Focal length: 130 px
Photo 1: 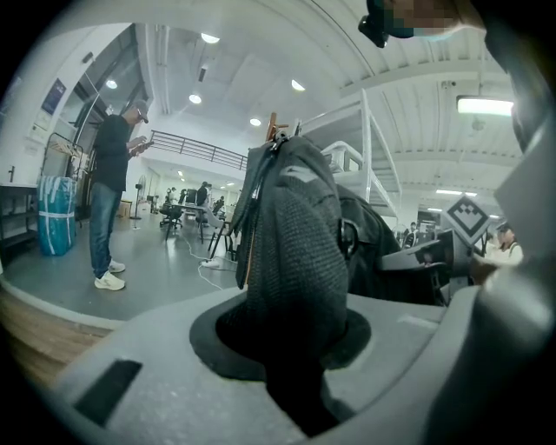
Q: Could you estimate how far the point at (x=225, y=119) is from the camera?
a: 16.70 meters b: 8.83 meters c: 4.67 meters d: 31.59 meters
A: c
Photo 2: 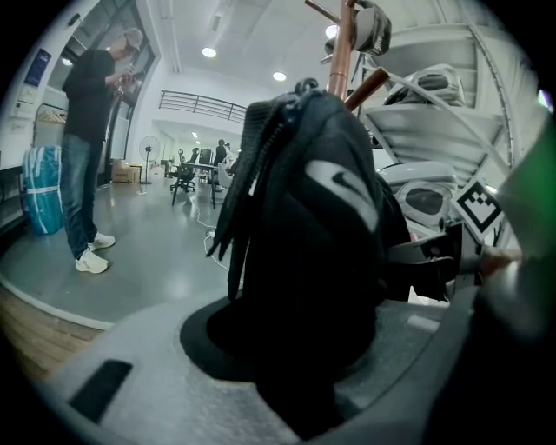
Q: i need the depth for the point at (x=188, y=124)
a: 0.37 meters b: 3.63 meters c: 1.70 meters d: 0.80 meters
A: b
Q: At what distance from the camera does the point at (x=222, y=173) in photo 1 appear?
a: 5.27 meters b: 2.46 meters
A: a
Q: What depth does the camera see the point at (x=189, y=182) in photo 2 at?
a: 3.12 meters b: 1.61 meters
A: a
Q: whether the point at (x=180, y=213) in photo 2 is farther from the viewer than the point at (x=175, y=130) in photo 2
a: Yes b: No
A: b
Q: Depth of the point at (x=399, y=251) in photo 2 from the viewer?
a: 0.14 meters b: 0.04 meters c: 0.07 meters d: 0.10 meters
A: a
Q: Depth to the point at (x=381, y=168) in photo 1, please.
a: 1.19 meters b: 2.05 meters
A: a
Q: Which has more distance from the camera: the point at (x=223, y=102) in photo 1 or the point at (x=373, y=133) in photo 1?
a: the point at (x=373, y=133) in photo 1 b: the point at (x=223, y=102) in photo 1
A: b
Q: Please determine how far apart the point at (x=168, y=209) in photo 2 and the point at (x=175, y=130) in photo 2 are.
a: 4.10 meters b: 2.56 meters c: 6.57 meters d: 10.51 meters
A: a
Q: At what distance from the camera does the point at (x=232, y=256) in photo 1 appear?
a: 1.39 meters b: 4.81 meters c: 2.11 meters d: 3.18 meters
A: c
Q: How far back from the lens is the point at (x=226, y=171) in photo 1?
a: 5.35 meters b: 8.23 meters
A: a
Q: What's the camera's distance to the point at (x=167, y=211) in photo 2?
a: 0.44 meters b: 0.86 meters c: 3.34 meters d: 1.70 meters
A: d
